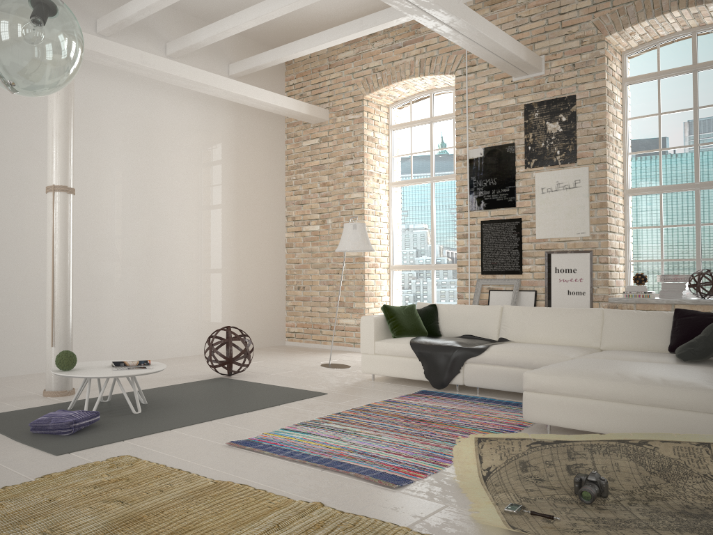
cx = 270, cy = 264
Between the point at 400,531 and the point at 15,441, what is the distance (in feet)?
8.71

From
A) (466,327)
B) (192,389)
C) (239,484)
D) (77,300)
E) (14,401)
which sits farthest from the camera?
(77,300)

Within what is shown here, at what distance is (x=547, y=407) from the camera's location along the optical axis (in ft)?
13.6

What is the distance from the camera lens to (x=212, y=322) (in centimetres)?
894

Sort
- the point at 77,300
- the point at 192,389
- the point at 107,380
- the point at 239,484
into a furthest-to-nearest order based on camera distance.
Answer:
the point at 77,300, the point at 192,389, the point at 107,380, the point at 239,484

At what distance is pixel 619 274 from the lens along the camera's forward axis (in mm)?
7099

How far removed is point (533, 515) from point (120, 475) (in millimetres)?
2052

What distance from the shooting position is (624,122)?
7.30m

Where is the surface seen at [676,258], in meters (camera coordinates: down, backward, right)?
(-0.06, -6.96, 4.55)

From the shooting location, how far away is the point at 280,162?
1006 cm

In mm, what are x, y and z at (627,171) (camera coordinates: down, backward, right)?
(-1096, -7294, 4192)

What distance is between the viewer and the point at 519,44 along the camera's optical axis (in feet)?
22.4

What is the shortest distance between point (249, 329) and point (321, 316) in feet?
3.67

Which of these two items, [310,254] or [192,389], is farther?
[310,254]

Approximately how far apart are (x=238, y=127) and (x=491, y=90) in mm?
3637

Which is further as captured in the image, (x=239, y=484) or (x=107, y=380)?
(x=107, y=380)

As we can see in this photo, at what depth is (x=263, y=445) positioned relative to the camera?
3.93 meters

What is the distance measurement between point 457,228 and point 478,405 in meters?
3.36

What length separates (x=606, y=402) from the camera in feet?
12.8

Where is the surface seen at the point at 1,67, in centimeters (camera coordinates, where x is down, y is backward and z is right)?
(-87, -276, -120)

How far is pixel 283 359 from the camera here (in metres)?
8.17

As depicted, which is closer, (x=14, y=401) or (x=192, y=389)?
(x=14, y=401)

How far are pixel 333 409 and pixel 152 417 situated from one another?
1445mm
